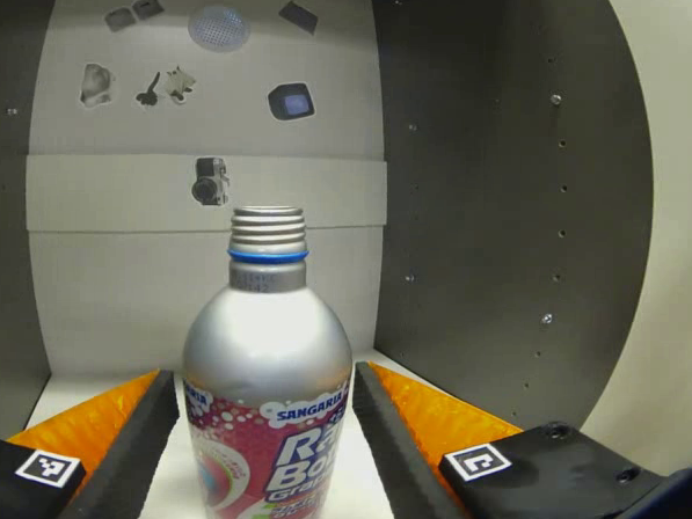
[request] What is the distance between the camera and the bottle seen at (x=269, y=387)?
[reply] About 10.9cm from the camera.
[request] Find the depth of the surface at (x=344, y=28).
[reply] Its depth is about 34.4cm.
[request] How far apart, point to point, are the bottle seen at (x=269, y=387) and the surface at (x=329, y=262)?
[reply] About 27.4cm.
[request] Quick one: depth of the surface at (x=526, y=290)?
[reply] 24.5cm, roughly.
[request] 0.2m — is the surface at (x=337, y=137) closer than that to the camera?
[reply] No.
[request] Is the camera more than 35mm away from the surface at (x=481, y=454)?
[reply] Yes.
